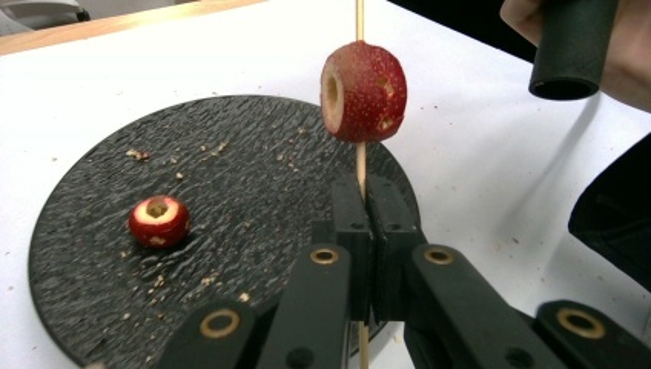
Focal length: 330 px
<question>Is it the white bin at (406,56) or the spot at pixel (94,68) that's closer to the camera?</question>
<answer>Not found</answer>
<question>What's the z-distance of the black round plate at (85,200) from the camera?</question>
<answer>Approx. 19 centimetres</answer>
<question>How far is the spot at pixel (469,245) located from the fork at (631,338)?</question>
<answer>No fork visible</answer>
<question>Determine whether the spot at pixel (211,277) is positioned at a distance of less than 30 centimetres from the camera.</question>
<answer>Yes</answer>
